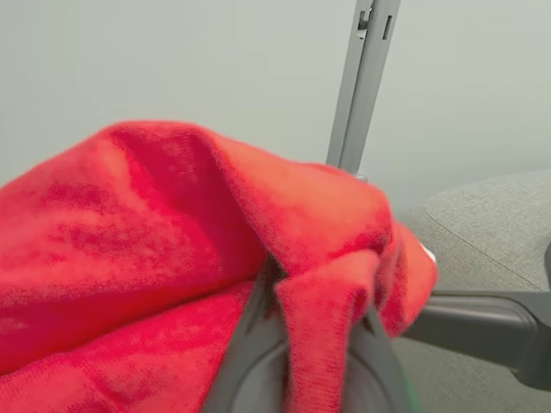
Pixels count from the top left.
depth at the surface at (351, 128) = 80.5 centimetres
the surface at (534, 354) depth estimate = 13.2 centimetres
which farther the surface at (55, 103) vs the surface at (318, 60) = The surface at (318, 60)
distance camera to the surface at (346, 150) = 82.3 centimetres
the surface at (70, 59) distance to camera = 54.5 centimetres
point-to-point distance the surface at (492, 175)–the surface at (351, 128) = 44.1 centimetres
